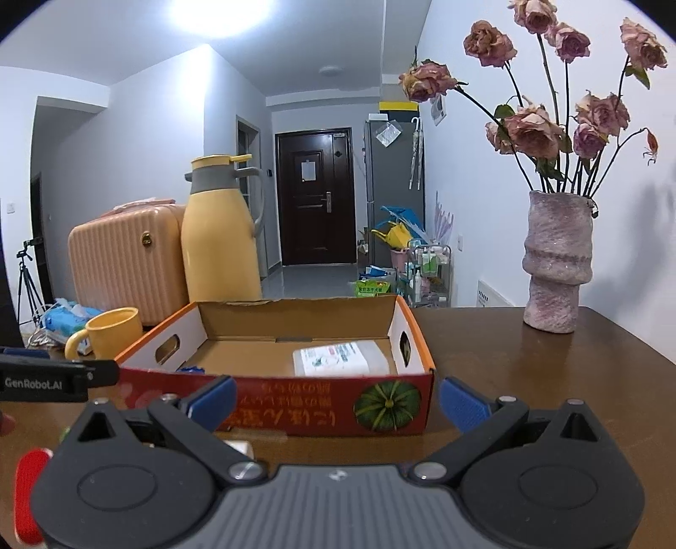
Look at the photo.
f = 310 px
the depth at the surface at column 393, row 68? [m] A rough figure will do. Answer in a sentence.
I'd say 2.80 metres.
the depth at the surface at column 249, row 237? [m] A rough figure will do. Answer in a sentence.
I'd say 0.53 metres.
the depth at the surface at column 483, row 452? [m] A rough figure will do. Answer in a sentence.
I'd say 0.06 metres.
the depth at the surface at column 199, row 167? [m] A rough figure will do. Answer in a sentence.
I'd say 0.47 metres.
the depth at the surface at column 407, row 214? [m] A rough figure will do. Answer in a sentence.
I'd say 2.57 metres.
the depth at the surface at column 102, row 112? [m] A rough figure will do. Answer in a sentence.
I'd say 2.29 metres.
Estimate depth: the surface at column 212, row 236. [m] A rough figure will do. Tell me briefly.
0.49 metres from the camera.
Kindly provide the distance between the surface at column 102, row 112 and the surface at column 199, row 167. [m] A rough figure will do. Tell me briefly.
Best guess: 3.63 metres.
